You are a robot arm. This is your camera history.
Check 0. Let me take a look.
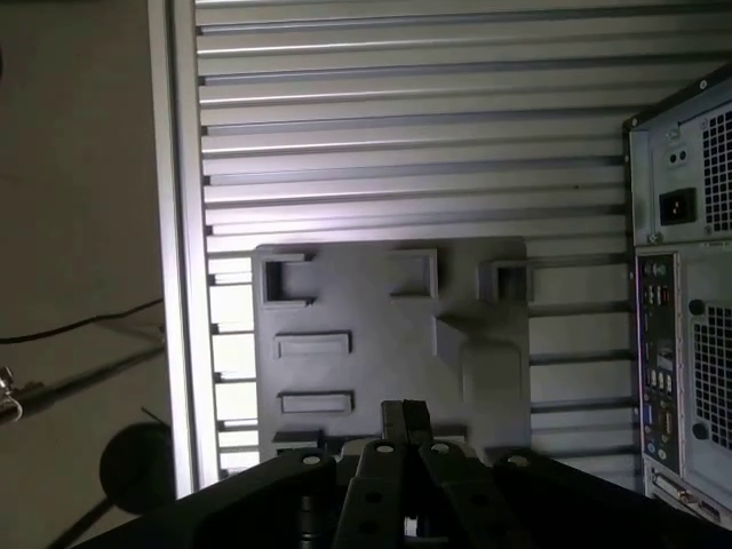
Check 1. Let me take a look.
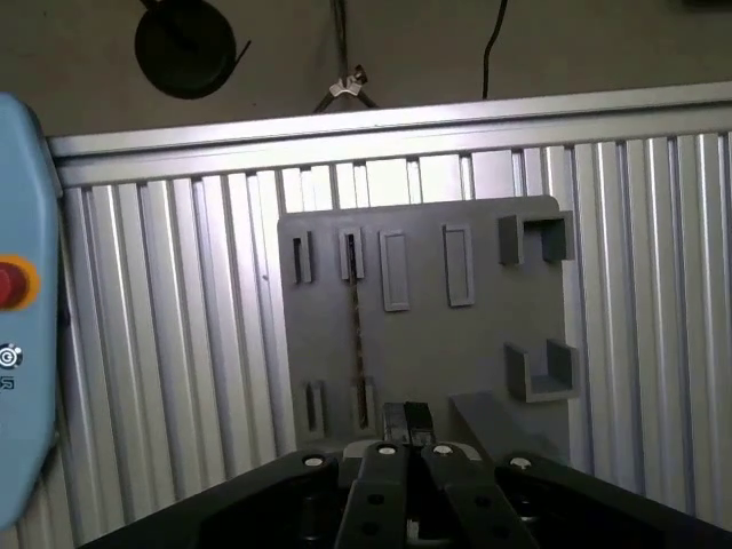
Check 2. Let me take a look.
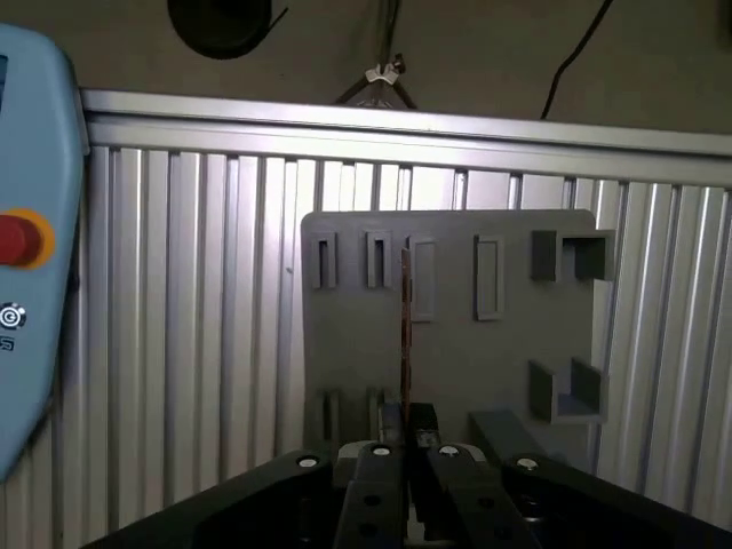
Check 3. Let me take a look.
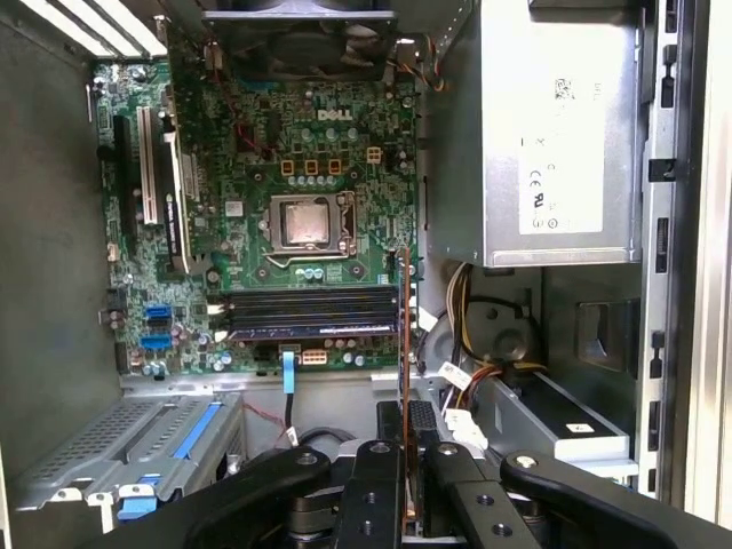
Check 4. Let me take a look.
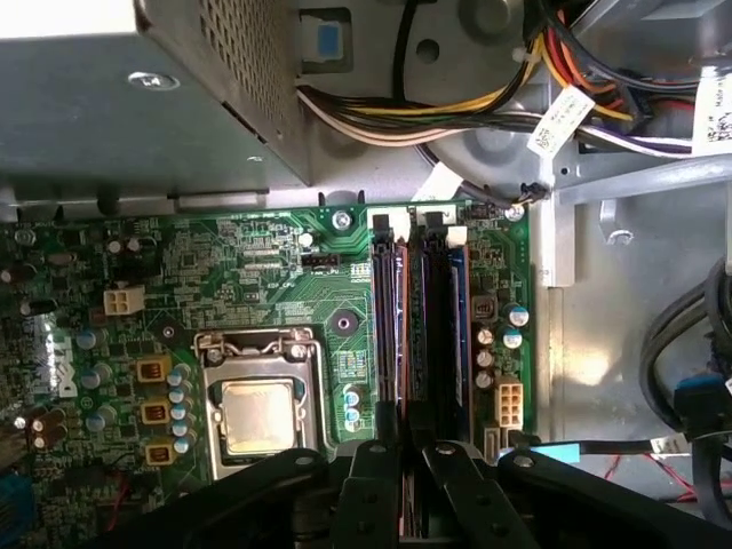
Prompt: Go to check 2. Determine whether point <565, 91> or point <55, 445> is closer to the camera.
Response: point <55, 445>

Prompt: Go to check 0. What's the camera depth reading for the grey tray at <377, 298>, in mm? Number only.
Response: 355

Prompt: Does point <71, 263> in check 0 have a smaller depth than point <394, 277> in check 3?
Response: No.

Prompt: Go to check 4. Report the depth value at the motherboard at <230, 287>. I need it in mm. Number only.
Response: 190

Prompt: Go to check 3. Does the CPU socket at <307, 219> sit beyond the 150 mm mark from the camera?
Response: Yes.

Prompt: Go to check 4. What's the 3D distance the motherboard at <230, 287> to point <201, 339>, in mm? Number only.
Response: 25

